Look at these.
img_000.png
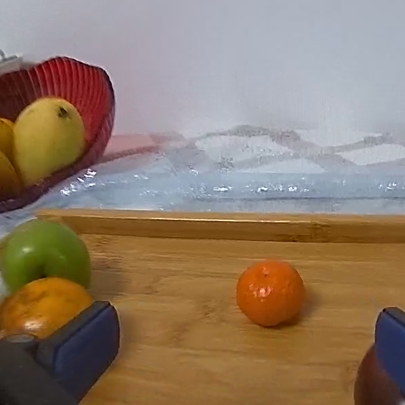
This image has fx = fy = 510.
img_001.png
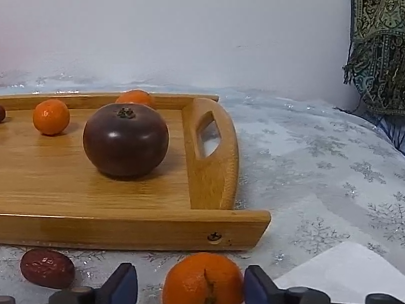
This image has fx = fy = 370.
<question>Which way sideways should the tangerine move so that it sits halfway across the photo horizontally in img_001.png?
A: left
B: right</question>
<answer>B: right</answer>
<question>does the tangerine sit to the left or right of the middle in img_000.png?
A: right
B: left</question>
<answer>A: right</answer>
